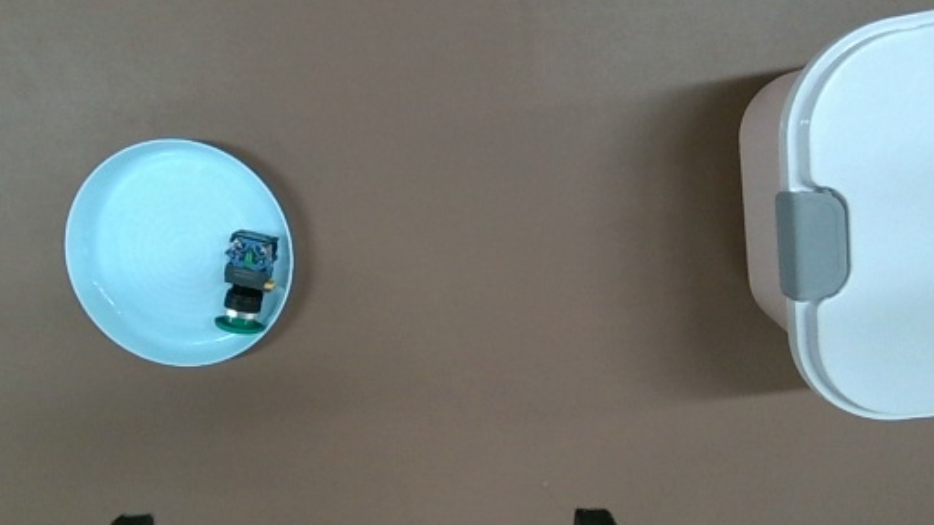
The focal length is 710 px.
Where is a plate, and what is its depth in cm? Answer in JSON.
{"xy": [141, 241], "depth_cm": 57.7}
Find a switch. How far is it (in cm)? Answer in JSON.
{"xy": [250, 283], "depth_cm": 55.1}
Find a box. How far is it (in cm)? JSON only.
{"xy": [900, 232], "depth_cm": 39.8}
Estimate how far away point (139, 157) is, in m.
0.56
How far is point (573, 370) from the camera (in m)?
0.58
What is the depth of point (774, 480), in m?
0.59
